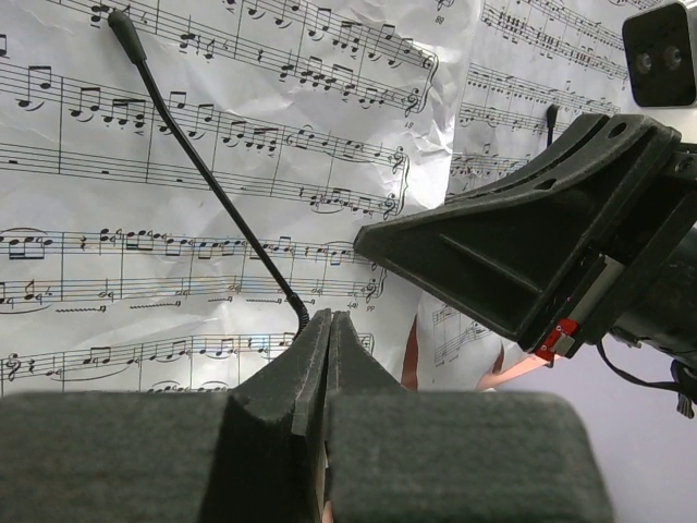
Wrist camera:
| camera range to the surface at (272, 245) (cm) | 18 |
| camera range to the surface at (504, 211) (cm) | 18 |
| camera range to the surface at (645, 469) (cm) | 72 |
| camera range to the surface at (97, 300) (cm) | 15 |
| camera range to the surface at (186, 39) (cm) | 14 |
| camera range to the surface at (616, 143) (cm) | 16 |
